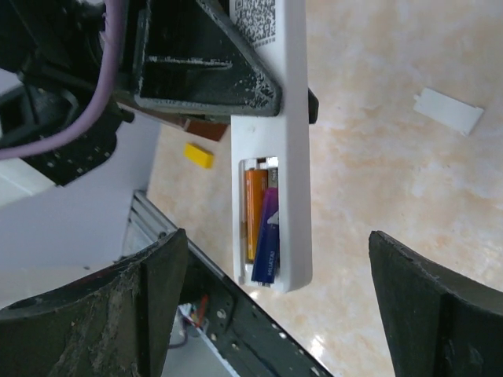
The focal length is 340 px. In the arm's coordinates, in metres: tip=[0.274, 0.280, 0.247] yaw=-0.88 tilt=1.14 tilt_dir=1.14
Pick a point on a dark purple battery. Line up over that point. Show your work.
Dark purple battery: at (268, 239)
Going straight down, the gripper lands at: (282, 237)
Offset right in the picture ≈ -0.005 m
Offset up in the picture ≈ -0.001 m
Picture right, in the arm's axes = (cos(yaw), sin(yaw)) = (cos(-0.88), sin(-0.88)) = (0.637, -0.771)
Picture up, in the arm's axes = (-sin(yaw), cos(yaw)) = (0.771, 0.637)
Move = offset right · picture right + offset up · picture up = -0.005 · (0.637, -0.771) + (-0.001) · (0.771, 0.637) = (-0.004, 0.003) m
New position = tip + move = (0.274, 0.280) + (-0.004, 0.003) = (0.270, 0.283) m
Length of the move = √((-0.004)² + 0.003²) = 0.005 m
Lined up before the move (within 0.02 m)? 0.005 < 0.02, so yes
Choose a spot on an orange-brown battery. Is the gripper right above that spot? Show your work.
Orange-brown battery: at (254, 212)
Going straight down, the gripper lands at: (282, 237)
Offset right in the picture ≈ -0.015 m
Offset up in the picture ≈ 0.011 m
Picture right, in the arm's axes = (cos(yaw), sin(yaw)) = (cos(-0.88), sin(-0.88)) = (0.637, -0.771)
Picture up, in the arm's axes = (-sin(yaw), cos(yaw)) = (0.771, 0.637)
Move = offset right · picture right + offset up · picture up = -0.015 · (0.637, -0.771) + 0.011 · (0.771, 0.637) = (-0.001, 0.019) m
New position = tip + move = (0.274, 0.280) + (-0.001, 0.019) = (0.273, 0.299) m
Length of the move = √((-0.001)² + 0.019²) = 0.019 m
Lined up (within 0.02 m)? 0.019 < 0.02, so yes
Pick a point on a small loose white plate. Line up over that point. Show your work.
Small loose white plate: at (446, 110)
Going straight down, the gripper lands at: (282, 237)
Offset right in the picture ≈ 0.004 m
Offset up in the picture ≈ 0.113 m
Picture right, in the arm's axes = (cos(yaw), sin(yaw)) = (cos(-0.88), sin(-0.88)) = (0.637, -0.771)
Picture up, in the arm's axes = (-sin(yaw), cos(yaw)) = (0.771, 0.637)
Move = offset right · picture right + offset up · picture up = 0.004 · (0.637, -0.771) + 0.113 · (0.771, 0.637) = (0.090, 0.069) m
New position = tip + move = (0.274, 0.280) + (0.090, 0.069) = (0.364, 0.349) m
Length of the move = √(0.090² + 0.069²) = 0.113 m
Lined up before the move (within 0.02 m)? 0.113 ≥ 0.02, so no
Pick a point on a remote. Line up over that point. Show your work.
Remote: at (291, 118)
Going straight down, the gripper lands at: (282, 237)
Offset right in the picture ≈ 0.005 m
Offset up in the picture ≈ 0.053 m
Picture right, in the arm's axes = (cos(yaw), sin(yaw)) = (cos(-0.88), sin(-0.88)) = (0.637, -0.771)
Picture up, in the arm's axes = (-sin(yaw), cos(yaw)) = (0.771, 0.637)
Move = offset right · picture right + offset up · picture up = 0.005 · (0.637, -0.771) + 0.053 · (0.771, 0.637) = (0.044, 0.030) m
New position = tip + move = (0.274, 0.280) + (0.044, 0.030) = (0.318, 0.310) m
Length of the move = √(0.044² + 0.030²) = 0.053 m
Lined up before the move (within 0.02 m)? 0.053 ≥ 0.02, so no
